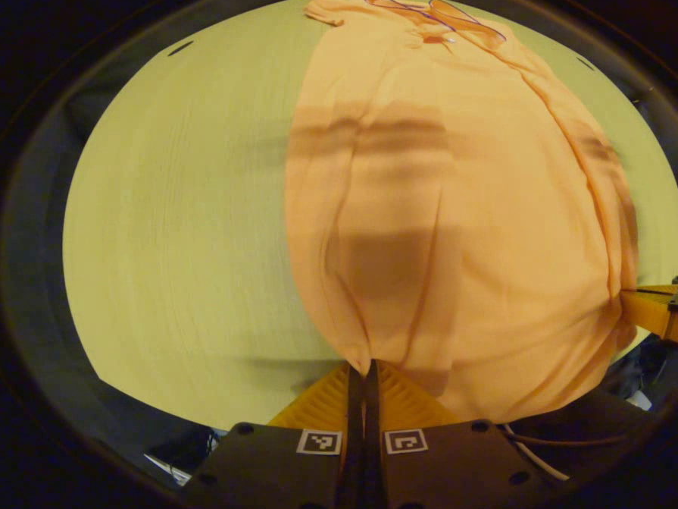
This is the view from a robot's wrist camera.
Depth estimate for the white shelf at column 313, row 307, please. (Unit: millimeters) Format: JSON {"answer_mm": null}
Give a pixel on the pale wooden table, and its distance along the optical axis in millimeters. Format: JSON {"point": [181, 234], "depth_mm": 150}
